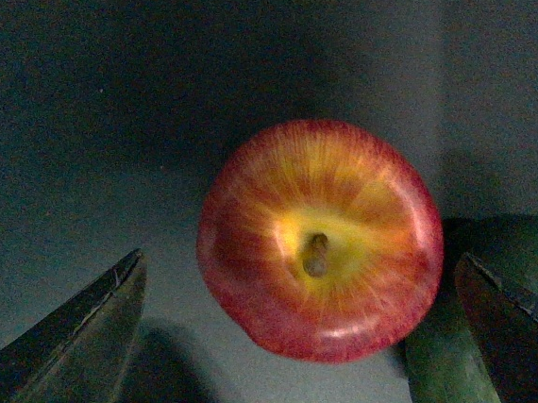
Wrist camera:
1. How far should the hand move laterally to line up with the round red apple located at 318,237 (cm)?
right 0.5
